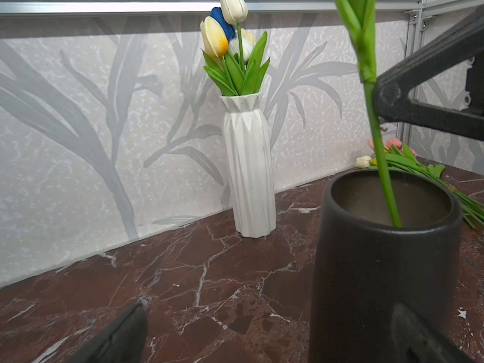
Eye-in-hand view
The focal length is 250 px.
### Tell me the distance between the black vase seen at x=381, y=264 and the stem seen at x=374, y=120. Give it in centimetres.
roughly 6.7 cm

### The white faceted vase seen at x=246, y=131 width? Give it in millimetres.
72 mm

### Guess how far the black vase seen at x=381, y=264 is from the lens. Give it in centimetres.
It's 11.5 cm away.

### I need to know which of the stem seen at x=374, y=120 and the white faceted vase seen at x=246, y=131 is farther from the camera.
Looks like the white faceted vase.

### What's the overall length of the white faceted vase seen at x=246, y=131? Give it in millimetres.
I make the white faceted vase seen at x=246, y=131 about 237 mm.

